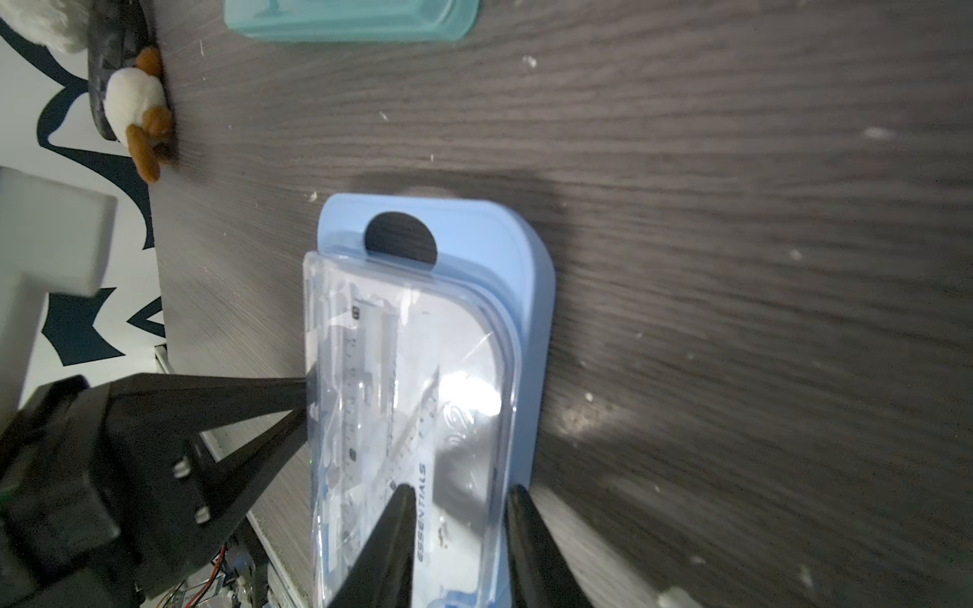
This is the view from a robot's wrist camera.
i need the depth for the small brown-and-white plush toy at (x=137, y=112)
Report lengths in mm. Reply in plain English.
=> The small brown-and-white plush toy at (x=137, y=112) sits 305 mm from the camera.
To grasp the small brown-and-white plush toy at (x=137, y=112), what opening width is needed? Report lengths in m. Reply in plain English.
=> The physical width of the small brown-and-white plush toy at (x=137, y=112) comes out to 0.055 m.
